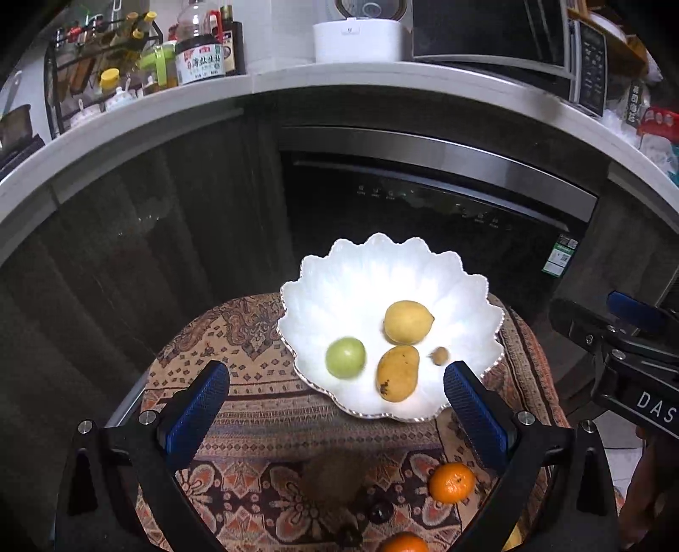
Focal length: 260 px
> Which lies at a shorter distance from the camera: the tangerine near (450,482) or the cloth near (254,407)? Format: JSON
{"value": "tangerine"}
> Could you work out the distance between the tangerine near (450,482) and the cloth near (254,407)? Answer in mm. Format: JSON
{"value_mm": 238}
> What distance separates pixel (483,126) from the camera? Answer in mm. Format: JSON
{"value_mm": 281}
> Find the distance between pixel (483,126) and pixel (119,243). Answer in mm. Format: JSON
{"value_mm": 546}
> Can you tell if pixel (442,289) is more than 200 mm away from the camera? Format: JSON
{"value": true}
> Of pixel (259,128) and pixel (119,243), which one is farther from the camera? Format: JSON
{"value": "pixel (259,128)"}
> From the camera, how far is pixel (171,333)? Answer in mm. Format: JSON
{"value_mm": 404}
